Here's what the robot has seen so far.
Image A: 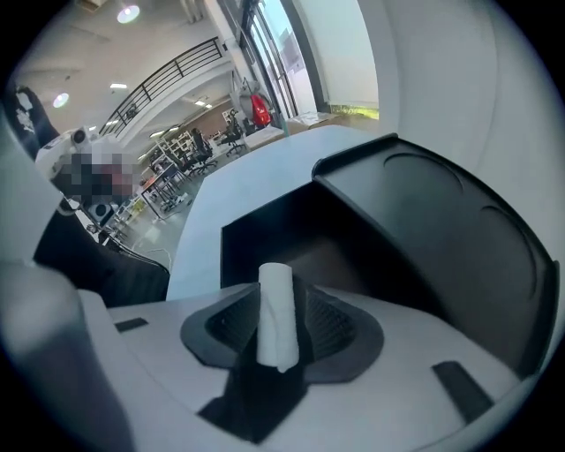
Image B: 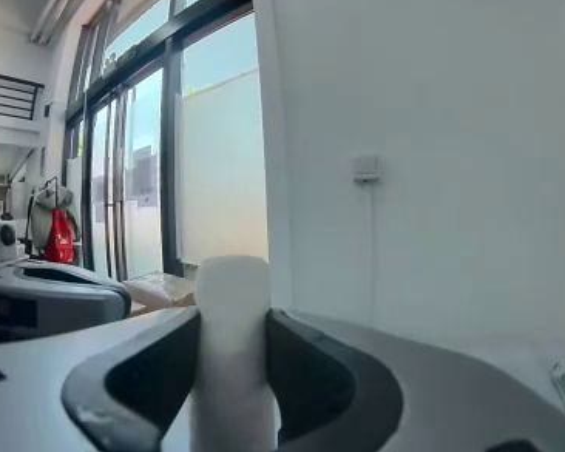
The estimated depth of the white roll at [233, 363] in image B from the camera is 9.8cm.
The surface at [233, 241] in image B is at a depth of 140.6cm.
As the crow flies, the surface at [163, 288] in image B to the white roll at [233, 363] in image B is 123.3cm.
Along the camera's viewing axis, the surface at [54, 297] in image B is 9.4cm out.
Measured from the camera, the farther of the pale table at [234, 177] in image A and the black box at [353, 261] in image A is the pale table.
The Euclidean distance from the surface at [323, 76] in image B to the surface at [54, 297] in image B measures 95.2cm.
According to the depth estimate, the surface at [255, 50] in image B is 121.6cm from the camera.
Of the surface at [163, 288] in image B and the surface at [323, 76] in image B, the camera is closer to the surface at [323, 76] in image B.
